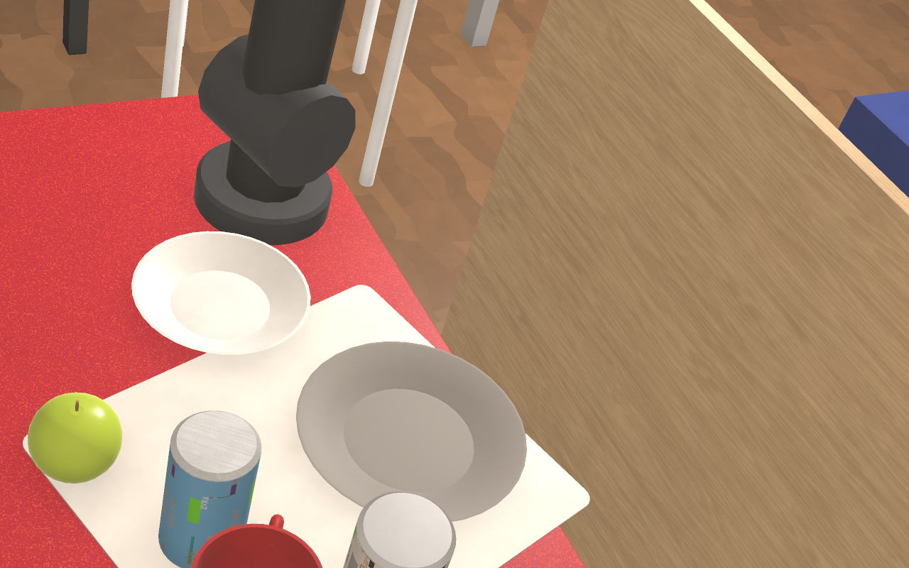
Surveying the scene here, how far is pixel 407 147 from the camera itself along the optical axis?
8.271 feet

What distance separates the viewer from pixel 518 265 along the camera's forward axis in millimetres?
1756

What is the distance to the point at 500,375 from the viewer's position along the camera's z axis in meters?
1.848

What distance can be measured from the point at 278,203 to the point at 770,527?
2.101ft

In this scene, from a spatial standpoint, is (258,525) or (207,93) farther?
(207,93)

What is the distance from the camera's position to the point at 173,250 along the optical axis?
120.4 centimetres

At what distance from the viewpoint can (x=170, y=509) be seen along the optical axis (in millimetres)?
935

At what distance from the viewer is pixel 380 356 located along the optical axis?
45.94 inches

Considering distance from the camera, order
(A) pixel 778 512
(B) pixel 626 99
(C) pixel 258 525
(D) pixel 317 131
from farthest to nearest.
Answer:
(B) pixel 626 99, (A) pixel 778 512, (D) pixel 317 131, (C) pixel 258 525

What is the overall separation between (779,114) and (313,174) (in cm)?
47.3

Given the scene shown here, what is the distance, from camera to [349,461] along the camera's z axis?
3.544 feet

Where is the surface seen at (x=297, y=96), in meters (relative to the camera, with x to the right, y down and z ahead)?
(-0.146, -0.175, 1.174)

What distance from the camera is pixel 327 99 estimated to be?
1.183 m

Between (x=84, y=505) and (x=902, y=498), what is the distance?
2.476 ft

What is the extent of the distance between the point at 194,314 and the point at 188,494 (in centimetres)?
29.0

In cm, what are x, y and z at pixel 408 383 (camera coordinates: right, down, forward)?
(-4.2, 9.2, 116.4)

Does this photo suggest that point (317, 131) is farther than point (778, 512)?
No
